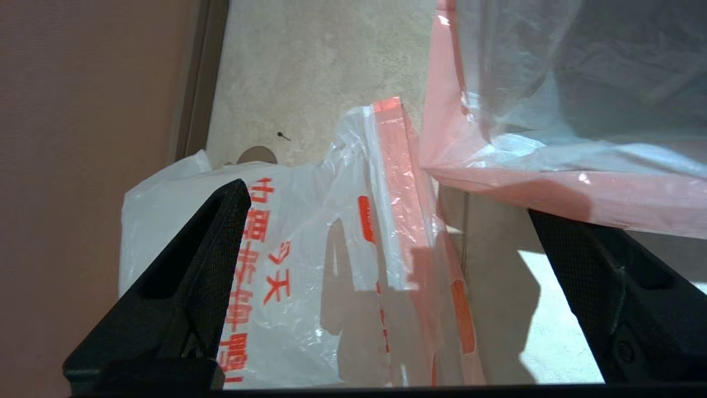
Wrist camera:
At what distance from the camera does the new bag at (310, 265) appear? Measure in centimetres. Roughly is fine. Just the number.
25
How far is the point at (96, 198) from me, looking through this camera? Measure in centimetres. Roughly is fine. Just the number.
34
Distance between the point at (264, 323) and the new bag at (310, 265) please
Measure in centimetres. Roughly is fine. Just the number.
5
